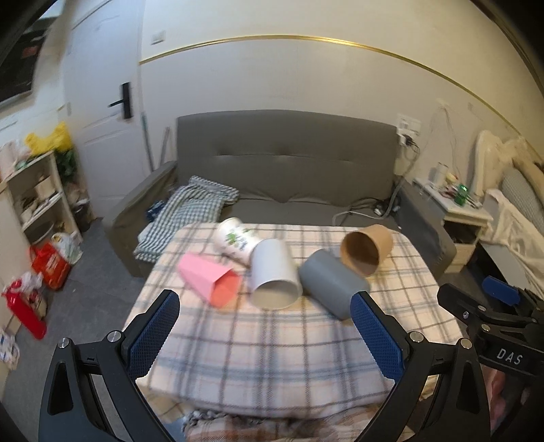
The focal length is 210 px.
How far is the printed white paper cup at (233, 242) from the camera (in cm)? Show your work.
Physical span ~ 6.2 cm
Edges: (227, 255), (244, 225)
Span in pixels = sqrt((244 - 227)**2 + (255 - 225)**2) = 34 px
Depth = focal length * physical span / span in pixels = 210 * 6.2 / 34 = 38.3 cm
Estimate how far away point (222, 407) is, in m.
0.182
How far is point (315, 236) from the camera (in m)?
0.461
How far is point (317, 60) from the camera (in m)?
0.750
